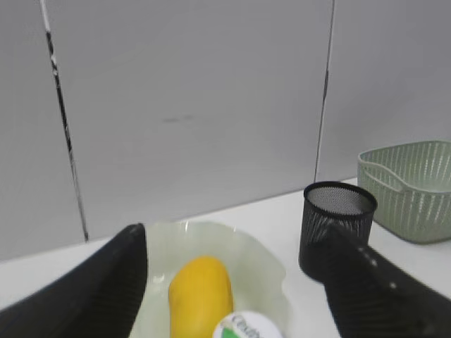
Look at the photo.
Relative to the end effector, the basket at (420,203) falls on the right.
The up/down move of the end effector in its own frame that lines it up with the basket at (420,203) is 14 cm down.
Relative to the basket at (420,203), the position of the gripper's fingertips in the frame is lower.
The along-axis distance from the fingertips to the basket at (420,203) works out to 30 cm.
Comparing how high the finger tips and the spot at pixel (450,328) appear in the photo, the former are higher.
